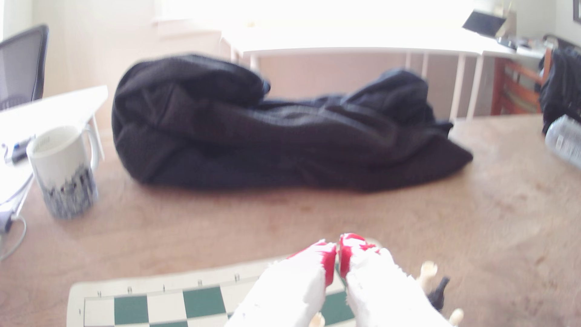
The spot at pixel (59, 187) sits 0.363 metres from the camera.
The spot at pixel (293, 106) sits 0.508 metres from the camera.
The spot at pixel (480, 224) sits 0.419 metres from the camera.
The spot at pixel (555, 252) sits 0.363 metres from the camera.
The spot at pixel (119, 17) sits 1.439 metres from the camera.
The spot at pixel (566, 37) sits 1.982 metres from the camera.
